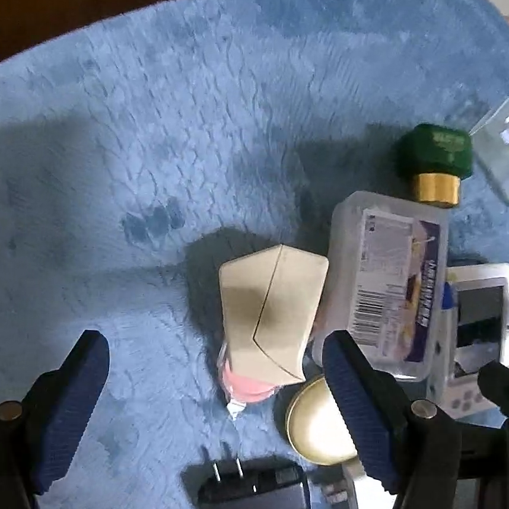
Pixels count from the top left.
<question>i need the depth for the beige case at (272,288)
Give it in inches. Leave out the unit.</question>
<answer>5.9</answer>
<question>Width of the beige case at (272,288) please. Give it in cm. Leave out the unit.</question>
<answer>3.9</answer>
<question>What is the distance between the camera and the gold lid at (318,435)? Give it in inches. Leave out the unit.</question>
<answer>6.3</answer>
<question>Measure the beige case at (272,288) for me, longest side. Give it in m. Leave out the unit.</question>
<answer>0.057</answer>
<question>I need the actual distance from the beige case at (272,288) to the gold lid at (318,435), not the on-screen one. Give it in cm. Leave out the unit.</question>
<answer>8.5</answer>
